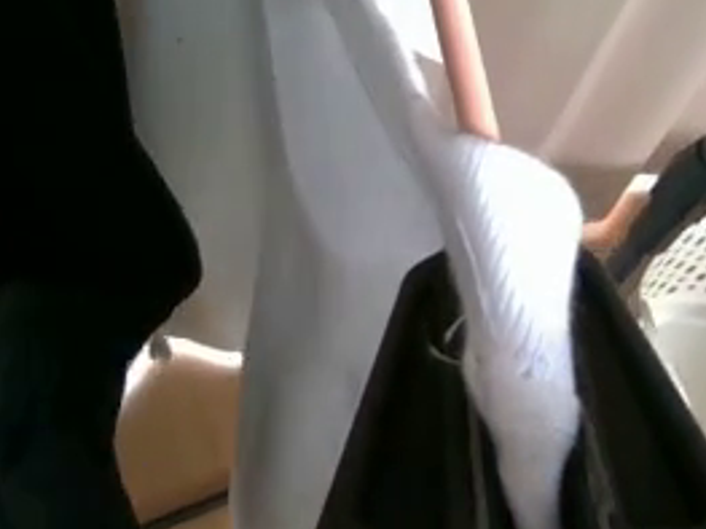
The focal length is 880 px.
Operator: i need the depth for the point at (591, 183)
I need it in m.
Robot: About 1.229 m from the camera.
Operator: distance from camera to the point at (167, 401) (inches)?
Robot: It's about 48.0 in away.
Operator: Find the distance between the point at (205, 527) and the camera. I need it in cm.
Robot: It's 113.6 cm away.
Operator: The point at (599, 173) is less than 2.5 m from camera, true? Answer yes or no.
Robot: yes
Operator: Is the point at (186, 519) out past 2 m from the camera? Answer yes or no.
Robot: no
